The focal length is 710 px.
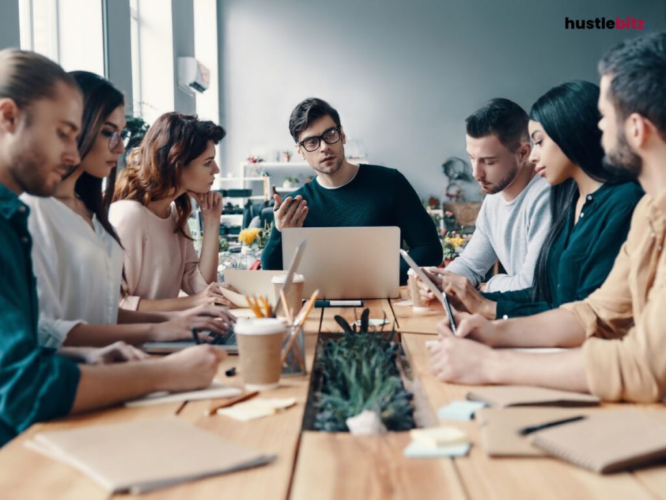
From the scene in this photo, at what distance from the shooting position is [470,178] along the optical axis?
10375 millimetres

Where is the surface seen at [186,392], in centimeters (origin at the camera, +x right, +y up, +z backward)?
(-25, -24, -121)

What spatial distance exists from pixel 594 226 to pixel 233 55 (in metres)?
8.95

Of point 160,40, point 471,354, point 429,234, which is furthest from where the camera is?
point 160,40

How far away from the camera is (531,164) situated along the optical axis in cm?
270

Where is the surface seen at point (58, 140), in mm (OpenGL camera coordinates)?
(-480, 192, -1249)

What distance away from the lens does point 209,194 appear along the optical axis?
2820 millimetres

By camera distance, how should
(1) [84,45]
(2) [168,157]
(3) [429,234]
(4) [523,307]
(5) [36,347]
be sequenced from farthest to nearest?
(1) [84,45], (3) [429,234], (2) [168,157], (4) [523,307], (5) [36,347]

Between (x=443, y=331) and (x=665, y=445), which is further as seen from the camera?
(x=443, y=331)

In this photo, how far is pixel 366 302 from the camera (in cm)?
229

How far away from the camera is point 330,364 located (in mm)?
1373

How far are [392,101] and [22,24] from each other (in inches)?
255

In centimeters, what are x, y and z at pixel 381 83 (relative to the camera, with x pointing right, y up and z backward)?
(69, 237, -1018)

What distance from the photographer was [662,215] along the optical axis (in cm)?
129

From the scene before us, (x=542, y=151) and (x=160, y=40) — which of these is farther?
(x=160, y=40)

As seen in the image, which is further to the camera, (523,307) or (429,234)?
(429,234)

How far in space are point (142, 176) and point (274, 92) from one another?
7.99 meters

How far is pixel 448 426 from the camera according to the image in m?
1.06

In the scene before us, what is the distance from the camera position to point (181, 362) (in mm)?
1210

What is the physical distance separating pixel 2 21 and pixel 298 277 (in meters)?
2.29

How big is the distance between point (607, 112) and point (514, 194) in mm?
1421

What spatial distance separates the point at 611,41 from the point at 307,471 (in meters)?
10.8

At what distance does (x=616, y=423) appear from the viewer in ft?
3.29
